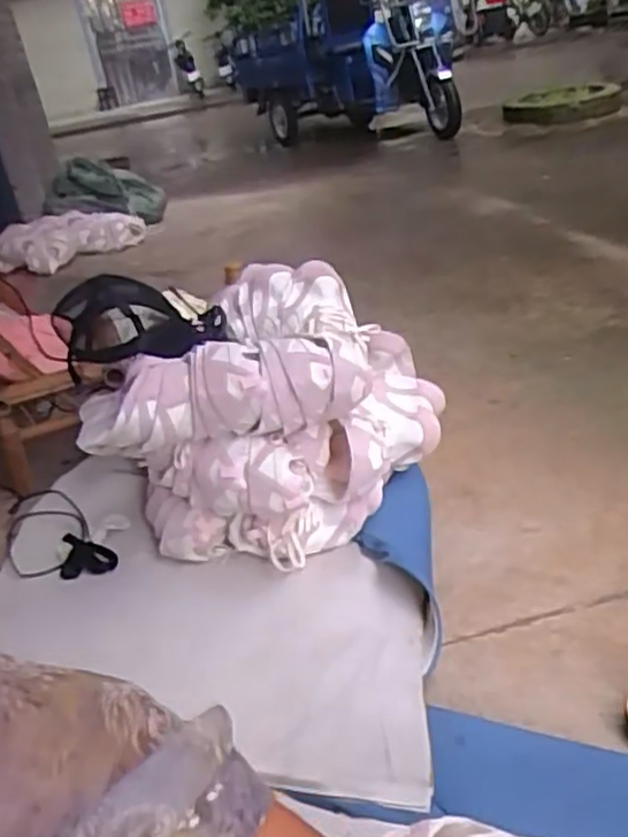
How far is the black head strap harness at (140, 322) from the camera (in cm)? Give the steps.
Endpoints: (66, 354), (224, 312)
Physical size ≈ 26.9 cm
Size in the image = √((224 − 66)² + (354 − 312)²) = 163 px
Focal length ≈ 760 px
Depth = focal length × physical size ÷ size in the image = 760 × 26.9 ÷ 163 = 125.4 cm
